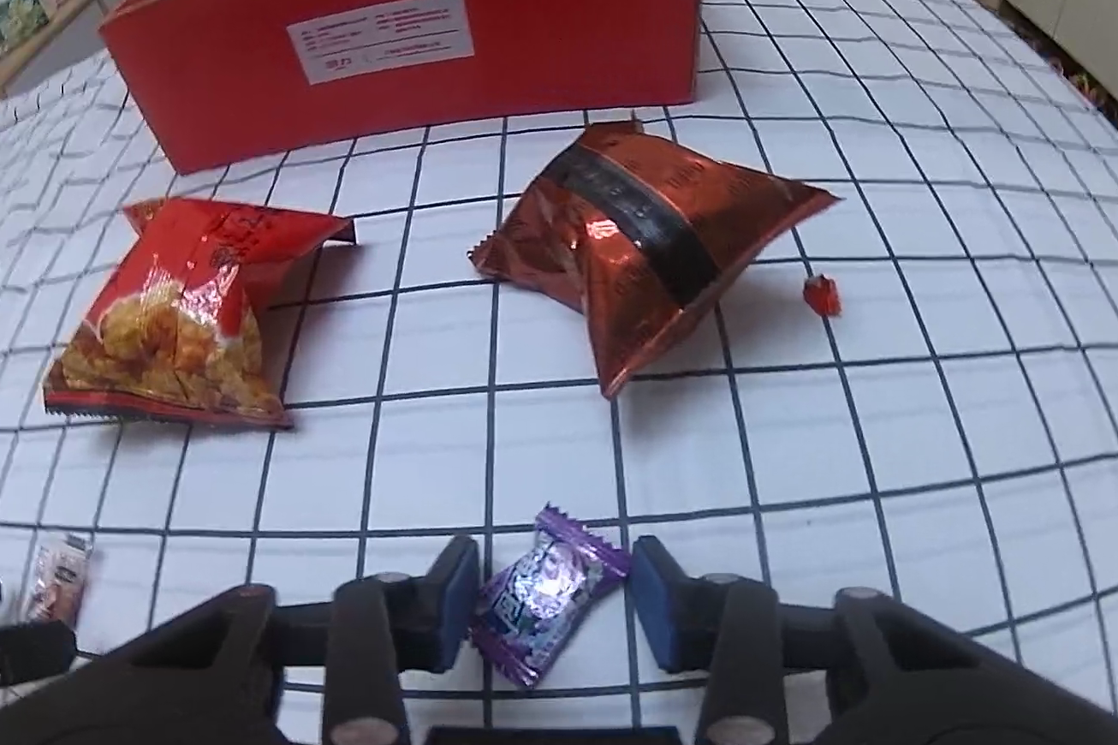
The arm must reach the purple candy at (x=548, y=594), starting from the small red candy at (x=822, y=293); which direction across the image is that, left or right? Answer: left
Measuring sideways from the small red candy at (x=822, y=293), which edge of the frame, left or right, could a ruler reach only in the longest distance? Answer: left
